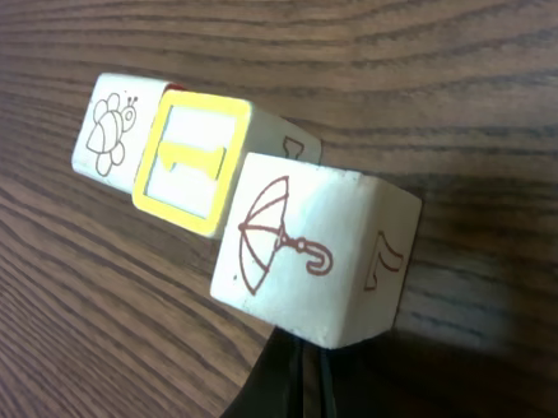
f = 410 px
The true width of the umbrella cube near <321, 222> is 3.8 cm.
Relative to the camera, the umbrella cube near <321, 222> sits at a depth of 7.3 cm.
